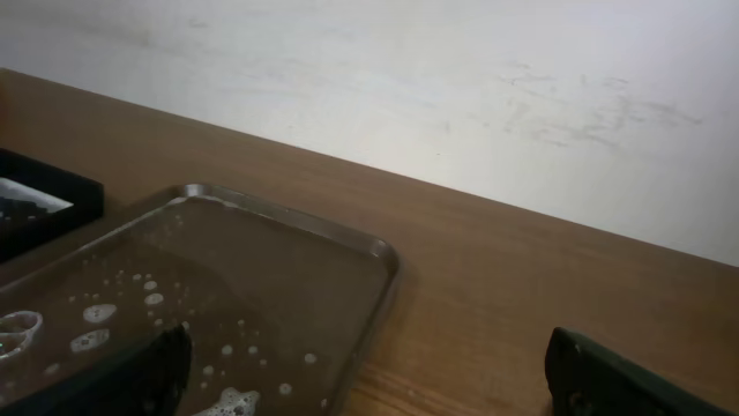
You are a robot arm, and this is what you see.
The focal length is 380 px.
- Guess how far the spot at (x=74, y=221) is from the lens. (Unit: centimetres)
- ~36.2 cm
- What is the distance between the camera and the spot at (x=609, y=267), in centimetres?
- ~49.0 cm
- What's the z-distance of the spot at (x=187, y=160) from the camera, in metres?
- ~0.568 m
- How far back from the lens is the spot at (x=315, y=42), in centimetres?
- ~59.9 cm
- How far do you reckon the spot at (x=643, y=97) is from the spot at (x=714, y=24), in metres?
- ~0.100 m
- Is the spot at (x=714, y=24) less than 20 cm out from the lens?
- no
